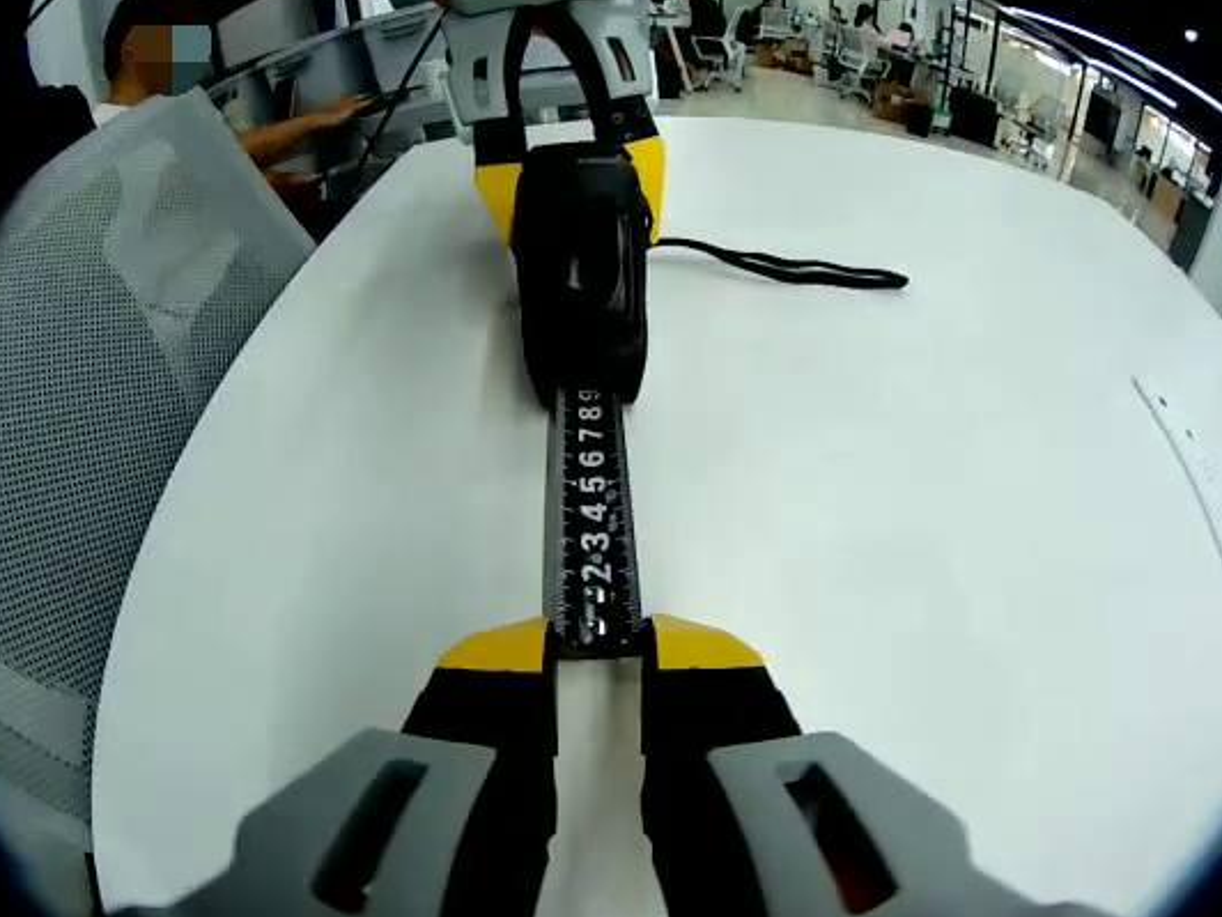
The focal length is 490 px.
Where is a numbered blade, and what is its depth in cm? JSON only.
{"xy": [593, 610], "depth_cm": 11.7}
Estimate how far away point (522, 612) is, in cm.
13.1
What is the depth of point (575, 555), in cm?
12.9
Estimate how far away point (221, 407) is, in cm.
19.6
